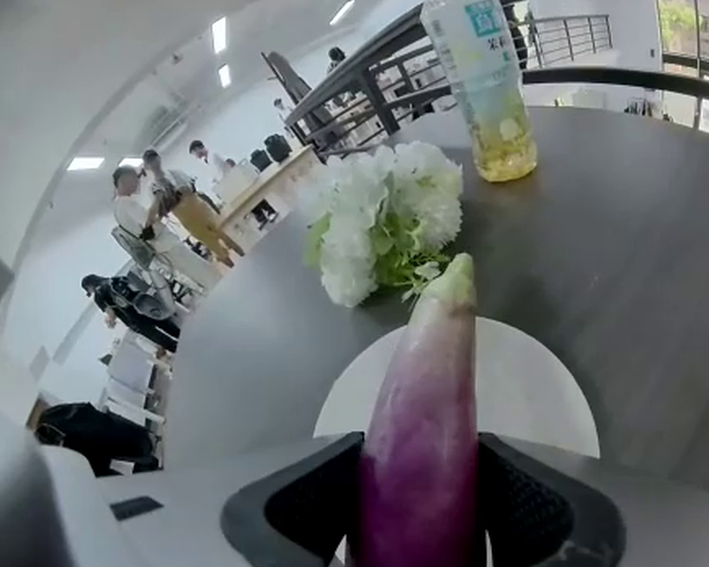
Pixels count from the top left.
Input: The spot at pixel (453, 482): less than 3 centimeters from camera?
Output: no
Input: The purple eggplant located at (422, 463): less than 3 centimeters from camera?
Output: no
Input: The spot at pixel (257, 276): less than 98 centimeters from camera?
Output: yes
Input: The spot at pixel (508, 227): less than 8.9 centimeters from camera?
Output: no
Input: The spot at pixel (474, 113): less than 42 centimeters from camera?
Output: yes
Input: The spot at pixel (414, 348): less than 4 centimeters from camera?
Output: no
